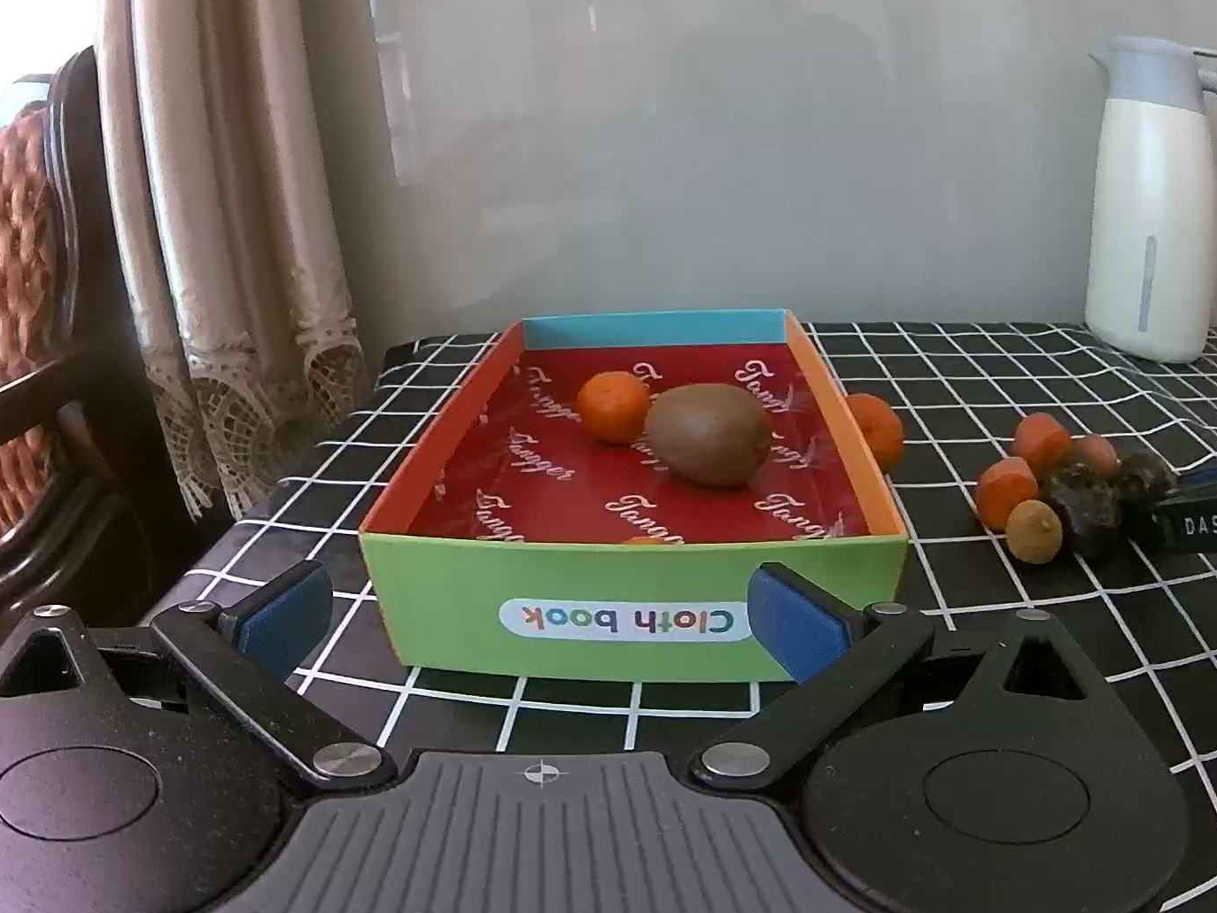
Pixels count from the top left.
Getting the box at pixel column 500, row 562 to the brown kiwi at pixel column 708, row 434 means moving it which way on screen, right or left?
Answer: right
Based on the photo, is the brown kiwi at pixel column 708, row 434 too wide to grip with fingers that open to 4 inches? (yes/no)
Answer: no
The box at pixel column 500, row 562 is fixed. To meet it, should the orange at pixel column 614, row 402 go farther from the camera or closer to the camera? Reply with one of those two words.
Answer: closer
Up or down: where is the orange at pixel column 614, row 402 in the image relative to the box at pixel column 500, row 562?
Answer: up
